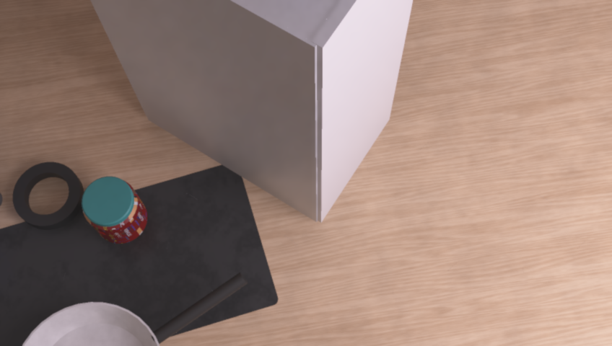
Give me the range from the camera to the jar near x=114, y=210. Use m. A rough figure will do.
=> ~1.3 metres
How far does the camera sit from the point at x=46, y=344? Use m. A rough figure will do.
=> ~1.3 metres
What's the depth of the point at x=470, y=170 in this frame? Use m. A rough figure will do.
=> ~1.4 metres
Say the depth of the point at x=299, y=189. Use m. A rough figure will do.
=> ~1.3 metres
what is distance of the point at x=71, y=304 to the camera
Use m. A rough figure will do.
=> ~1.4 metres
